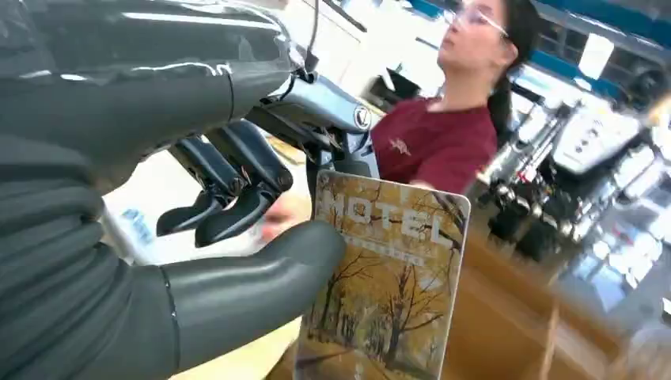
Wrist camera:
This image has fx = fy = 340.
Check whether the distance from the camera to the point at (471,252) is below 30 cm.
yep

